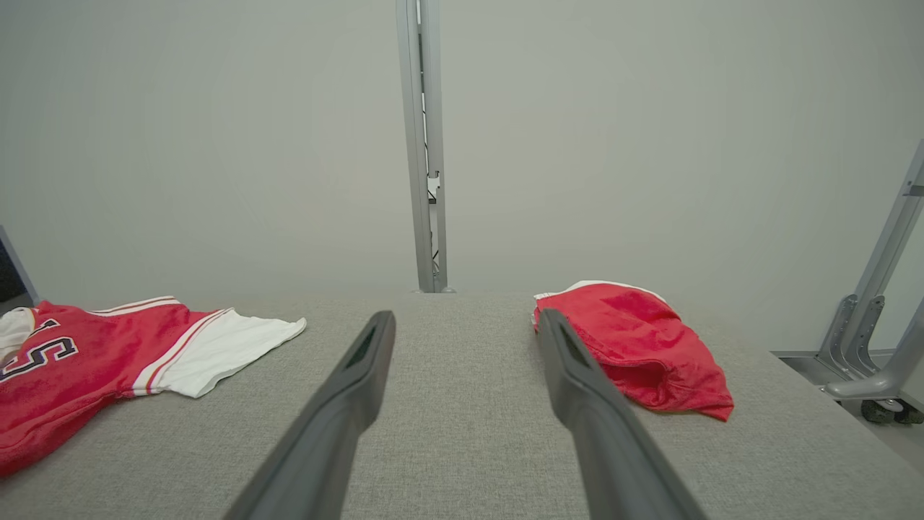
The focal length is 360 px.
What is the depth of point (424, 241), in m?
0.795
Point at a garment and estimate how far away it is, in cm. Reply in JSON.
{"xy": [652, 356], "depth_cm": 28.2}
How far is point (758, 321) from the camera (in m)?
0.843
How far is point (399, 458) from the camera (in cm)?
24.8
